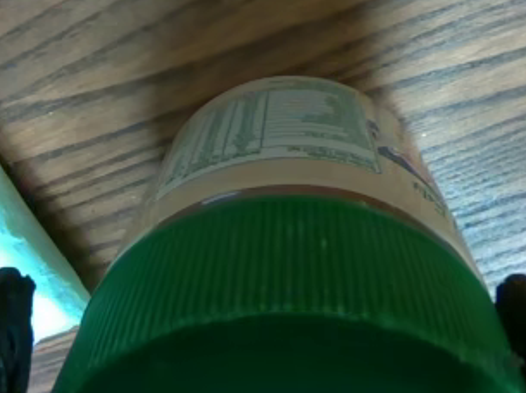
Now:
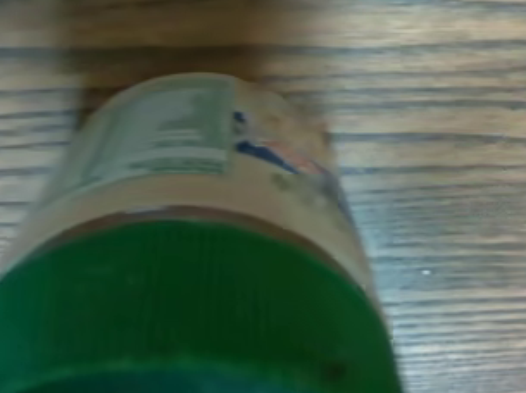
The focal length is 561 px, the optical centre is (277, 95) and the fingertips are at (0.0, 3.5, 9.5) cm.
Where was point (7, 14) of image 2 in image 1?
[161, 39]
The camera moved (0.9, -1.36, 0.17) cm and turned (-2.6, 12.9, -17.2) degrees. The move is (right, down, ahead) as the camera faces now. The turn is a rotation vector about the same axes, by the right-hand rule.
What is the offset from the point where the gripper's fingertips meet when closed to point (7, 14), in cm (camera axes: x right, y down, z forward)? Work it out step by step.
In image 1: (161, 39)
Lens distortion: small
Corrected for the turn = (161, 39) rotated by (2.6, -12.9, 17.2) degrees = (49, -46)
Disparity in y = -46 - 14 = -60 px
Pixels from centre = -46 - 95 = -141 px
Depth = (focal length * move down - pixels from centre * move ahead) / disparity = (561 * (-1.36) - (-141) * 0.17) / (-60) = (-762.96 - (-23.97)) / (-60) = -738.99 / (-60) = 12.3 cm
Right of the camera = (x - centre x) * depth / focal length = (7 - 277) * 12.3 / 561 = -5.9 cm
Down from the camera = (y - centre y) * depth / focal length = (14 - 95) * 12.3 / 561 = -1.8 cm
Offset = (right, down, depth) - fingertips = (-5.9, -1.8, 12.3) - (0.0, 3.5, 9.5) = (-5.9, -5.3, 2.8) cm
Between the fingers? no
